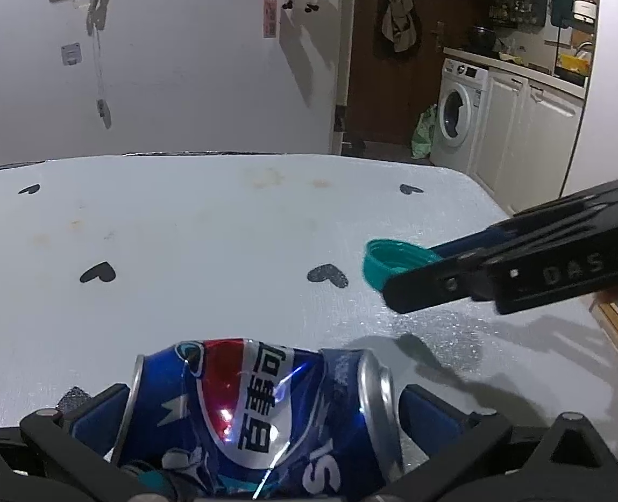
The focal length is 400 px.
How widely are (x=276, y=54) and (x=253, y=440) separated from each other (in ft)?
3.074

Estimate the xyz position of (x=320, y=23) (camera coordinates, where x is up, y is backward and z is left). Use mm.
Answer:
(546, -848, -40)

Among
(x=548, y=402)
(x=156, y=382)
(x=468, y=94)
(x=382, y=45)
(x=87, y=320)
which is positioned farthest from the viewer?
(x=382, y=45)

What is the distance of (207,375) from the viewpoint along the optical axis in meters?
0.119

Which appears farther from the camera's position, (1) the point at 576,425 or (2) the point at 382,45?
(2) the point at 382,45

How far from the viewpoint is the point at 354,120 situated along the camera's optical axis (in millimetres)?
3045

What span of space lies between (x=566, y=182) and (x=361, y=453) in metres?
1.793

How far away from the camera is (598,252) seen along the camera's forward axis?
0.098 meters

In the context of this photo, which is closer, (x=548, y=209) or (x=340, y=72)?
(x=548, y=209)

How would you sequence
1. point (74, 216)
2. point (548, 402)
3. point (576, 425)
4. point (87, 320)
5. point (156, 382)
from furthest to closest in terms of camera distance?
point (74, 216) > point (87, 320) > point (548, 402) > point (156, 382) > point (576, 425)

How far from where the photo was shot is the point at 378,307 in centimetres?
25.1

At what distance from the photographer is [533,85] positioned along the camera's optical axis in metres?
1.651

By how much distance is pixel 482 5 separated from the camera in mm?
2570

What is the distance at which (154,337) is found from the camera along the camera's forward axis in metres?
0.210

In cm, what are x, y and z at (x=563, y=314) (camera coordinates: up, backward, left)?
(-4.2, -25.9, -19.6)

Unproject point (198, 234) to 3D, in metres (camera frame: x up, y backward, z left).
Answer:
(0.014, -0.310, 0.087)

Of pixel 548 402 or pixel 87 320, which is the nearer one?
pixel 548 402

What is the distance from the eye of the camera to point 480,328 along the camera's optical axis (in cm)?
24.0

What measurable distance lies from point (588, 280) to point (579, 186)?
1.671 meters

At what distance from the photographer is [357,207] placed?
0.371 metres

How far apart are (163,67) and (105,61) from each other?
15.6 centimetres

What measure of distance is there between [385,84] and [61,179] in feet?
9.575

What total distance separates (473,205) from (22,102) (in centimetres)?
111.8
